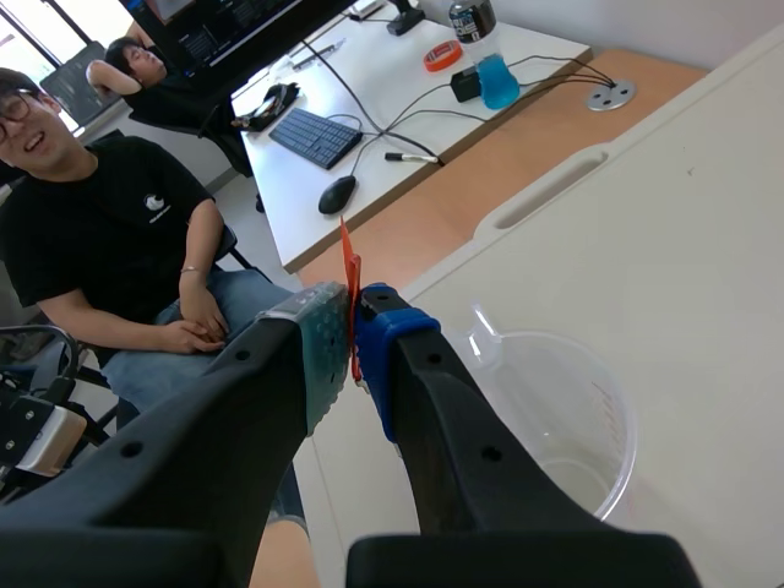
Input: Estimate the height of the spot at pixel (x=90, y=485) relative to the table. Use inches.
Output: 8.9 inches
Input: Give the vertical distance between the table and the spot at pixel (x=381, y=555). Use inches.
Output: 8.6 inches
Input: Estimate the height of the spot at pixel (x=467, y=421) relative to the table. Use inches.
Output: 7.7 inches
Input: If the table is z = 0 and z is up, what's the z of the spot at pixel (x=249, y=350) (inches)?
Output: 8.1 inches
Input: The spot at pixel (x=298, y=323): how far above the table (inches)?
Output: 7.8 inches
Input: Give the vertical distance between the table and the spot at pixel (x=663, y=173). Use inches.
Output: 0.0 inches
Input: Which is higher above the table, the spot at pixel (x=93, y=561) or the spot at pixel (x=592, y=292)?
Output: the spot at pixel (x=93, y=561)
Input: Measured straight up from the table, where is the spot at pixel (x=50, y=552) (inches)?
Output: 9.1 inches
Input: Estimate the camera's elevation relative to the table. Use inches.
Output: 10.2 inches
